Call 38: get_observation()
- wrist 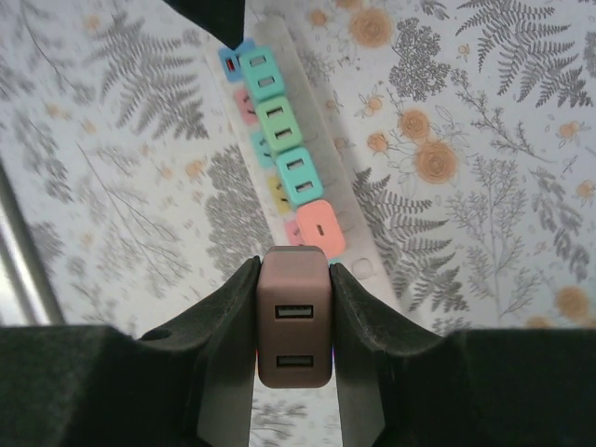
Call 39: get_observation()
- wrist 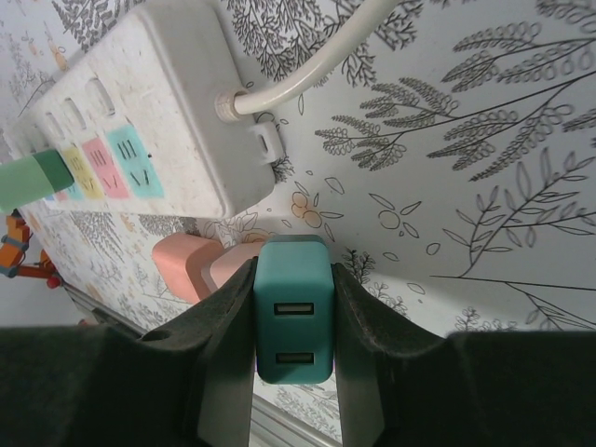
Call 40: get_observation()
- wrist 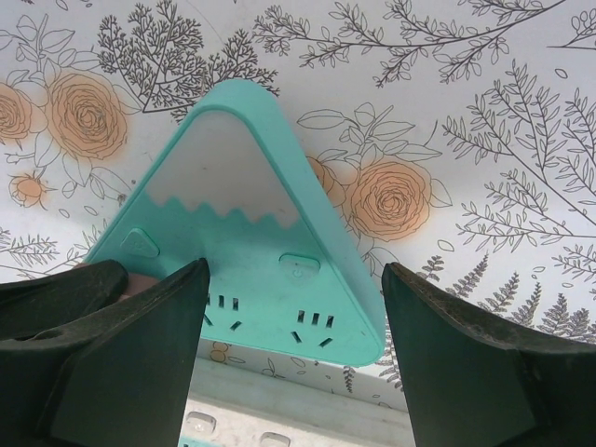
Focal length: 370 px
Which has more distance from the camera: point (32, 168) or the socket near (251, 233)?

Point (32, 168).

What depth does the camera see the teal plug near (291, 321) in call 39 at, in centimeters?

The teal plug near (291, 321) in call 39 sits about 11.6 centimetres away.

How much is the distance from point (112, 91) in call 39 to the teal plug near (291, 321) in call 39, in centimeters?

I get 11.8 centimetres.

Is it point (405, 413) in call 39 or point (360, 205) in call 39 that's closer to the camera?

That would be point (405, 413) in call 39.

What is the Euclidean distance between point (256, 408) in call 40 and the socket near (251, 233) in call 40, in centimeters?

Around 11.3 centimetres.

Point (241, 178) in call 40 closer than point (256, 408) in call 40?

Yes

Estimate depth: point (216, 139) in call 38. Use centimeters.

Looks like 34.9 centimetres.

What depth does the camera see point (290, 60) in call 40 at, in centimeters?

I'd estimate 15.3 centimetres.

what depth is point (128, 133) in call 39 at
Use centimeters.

It's roughly 15.9 centimetres from the lens.

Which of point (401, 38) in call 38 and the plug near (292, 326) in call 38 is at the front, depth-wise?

Should be the plug near (292, 326) in call 38.

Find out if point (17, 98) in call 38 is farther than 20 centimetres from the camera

Yes

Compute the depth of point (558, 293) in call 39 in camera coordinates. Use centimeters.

Estimated at 10.3 centimetres.

